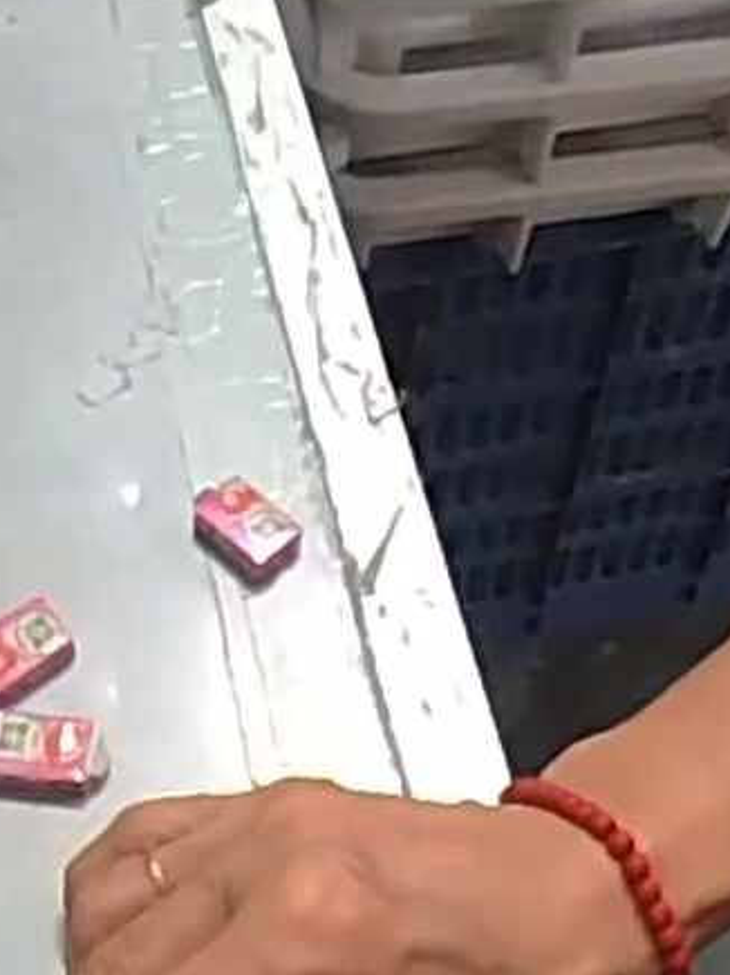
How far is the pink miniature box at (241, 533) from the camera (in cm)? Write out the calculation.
Endpoints: (203, 489), (286, 570)
True size ≈ 3.0 cm
Size in pixels = sqrt((286 - 203)^2 + (570 - 489)^2) = 116 px
Focal length ≈ 1640 px
Distance from the camera = focal length * true size / size in pixels = 1640 * 3.0 / 116 = 42.4 cm
